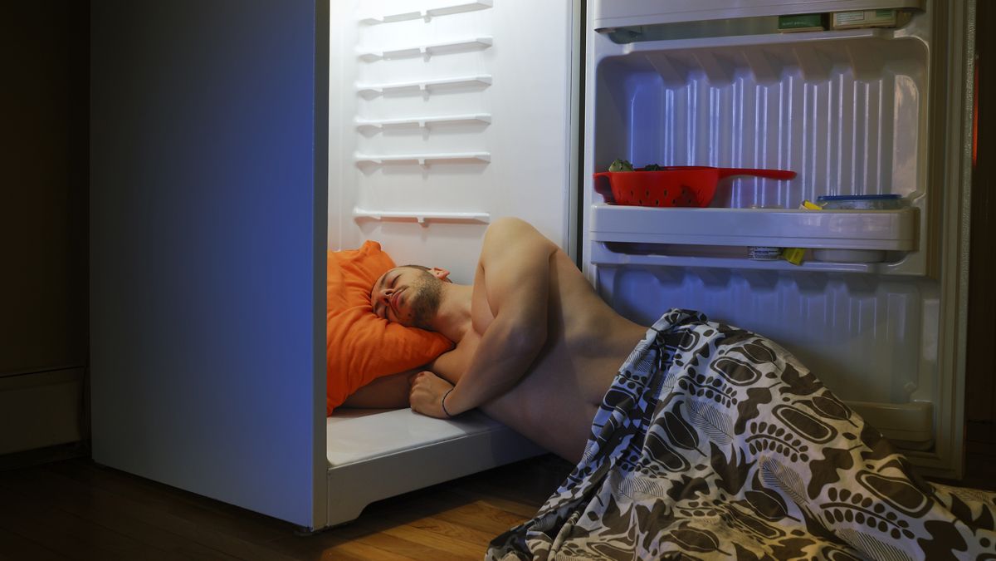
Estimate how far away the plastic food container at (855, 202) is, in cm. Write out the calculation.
Edges: (816, 201), (905, 202)
Actual size ~ 19.3 cm
Size in pixels = sqrt((905 - 816)**2 + (202 - 201)**2) = 89 px
Focal length ~ 880 px
Distance = focal length * actual size / size in pixels = 880 * 19.3 / 89 = 190.8 cm
